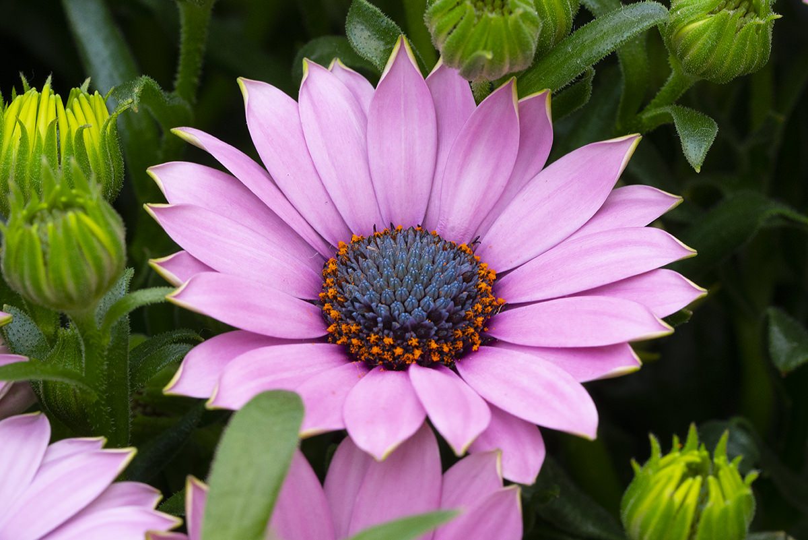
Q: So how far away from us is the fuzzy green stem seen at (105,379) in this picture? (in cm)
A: 13.9 cm.
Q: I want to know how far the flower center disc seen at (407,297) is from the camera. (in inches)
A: 6.2 in.
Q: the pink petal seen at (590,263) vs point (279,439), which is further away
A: The pink petal seen at (590,263).
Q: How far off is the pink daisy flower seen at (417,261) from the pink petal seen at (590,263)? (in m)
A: 0.023 m.
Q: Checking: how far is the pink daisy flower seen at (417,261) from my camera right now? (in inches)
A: 6.3 in.
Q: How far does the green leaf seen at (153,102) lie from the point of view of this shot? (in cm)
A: 16.1 cm.
